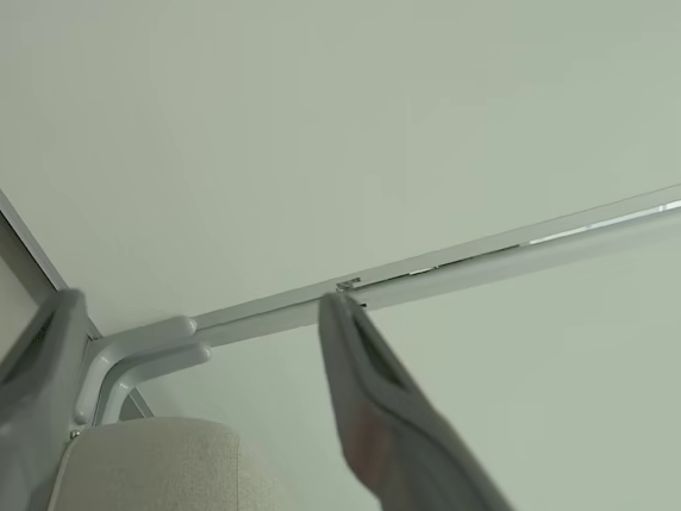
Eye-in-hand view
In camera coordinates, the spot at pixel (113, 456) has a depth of 0.625 m.
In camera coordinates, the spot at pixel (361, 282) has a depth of 0.885 m.
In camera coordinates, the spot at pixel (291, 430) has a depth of 1.068 m.
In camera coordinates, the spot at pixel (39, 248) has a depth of 0.767 m.
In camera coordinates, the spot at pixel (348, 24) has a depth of 0.665 m.
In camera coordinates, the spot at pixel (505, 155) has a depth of 0.795 m.
